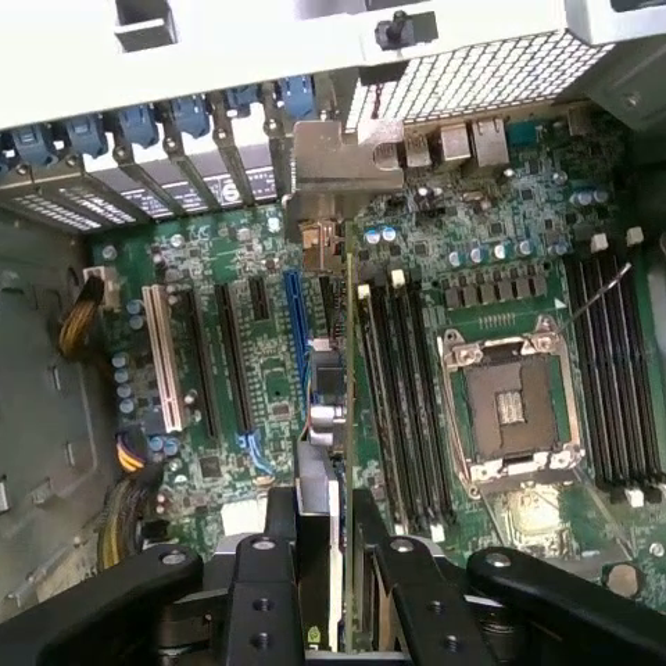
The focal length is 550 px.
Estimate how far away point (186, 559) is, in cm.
10.0
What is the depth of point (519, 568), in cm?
9.8
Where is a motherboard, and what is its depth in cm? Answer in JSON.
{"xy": [509, 419], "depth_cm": 32.3}
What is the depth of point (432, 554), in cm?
11.3
